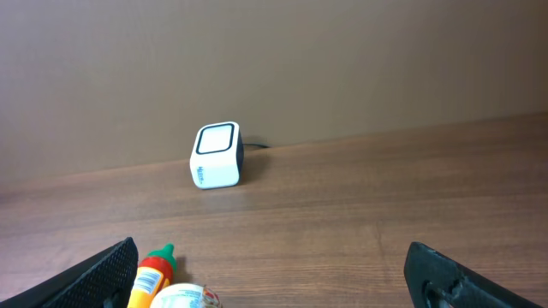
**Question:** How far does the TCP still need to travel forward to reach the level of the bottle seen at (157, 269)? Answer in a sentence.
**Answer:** The approach-axis offset between the TCP and the bottle seen at (157, 269) is 15.3 cm.

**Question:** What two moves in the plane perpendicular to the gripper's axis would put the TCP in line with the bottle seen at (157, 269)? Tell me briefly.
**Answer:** Move 12.8 cm to the left and 17.4 cm down.

